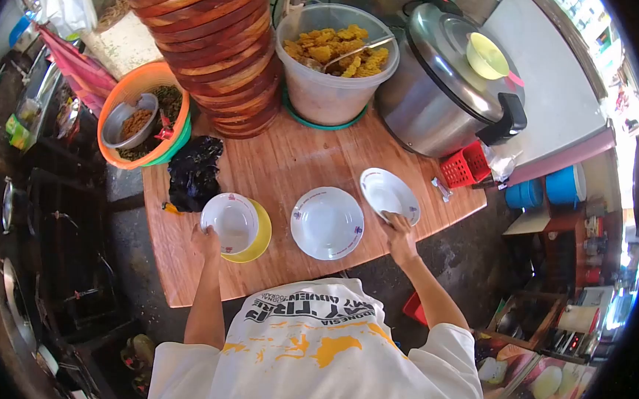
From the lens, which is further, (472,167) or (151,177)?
(472,167)

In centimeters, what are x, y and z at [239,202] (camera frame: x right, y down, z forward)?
(-21.2, 1.0, 58.2)

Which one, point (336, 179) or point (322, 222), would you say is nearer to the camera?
point (322, 222)

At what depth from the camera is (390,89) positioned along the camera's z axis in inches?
22.73

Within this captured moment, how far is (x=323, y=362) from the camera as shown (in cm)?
20.4

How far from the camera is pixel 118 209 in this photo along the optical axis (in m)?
1.33

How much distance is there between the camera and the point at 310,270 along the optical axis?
625 mm

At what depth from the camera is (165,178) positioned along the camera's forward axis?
2.024 feet

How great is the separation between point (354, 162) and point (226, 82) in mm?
438

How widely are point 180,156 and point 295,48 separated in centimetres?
45.0

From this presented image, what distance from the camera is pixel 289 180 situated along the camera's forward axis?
26.11 inches

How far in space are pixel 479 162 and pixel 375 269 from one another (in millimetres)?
987

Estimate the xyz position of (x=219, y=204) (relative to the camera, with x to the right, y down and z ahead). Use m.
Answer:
(-0.267, 0.017, 0.567)

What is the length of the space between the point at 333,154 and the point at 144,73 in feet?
2.40

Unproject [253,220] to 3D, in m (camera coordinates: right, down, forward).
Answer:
(-0.172, 0.057, 0.581)

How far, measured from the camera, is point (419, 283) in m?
0.45

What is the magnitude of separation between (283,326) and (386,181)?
48.5 centimetres

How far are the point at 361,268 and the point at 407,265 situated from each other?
95.0 centimetres

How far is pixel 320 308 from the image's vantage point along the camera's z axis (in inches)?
13.63

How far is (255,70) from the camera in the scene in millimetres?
398
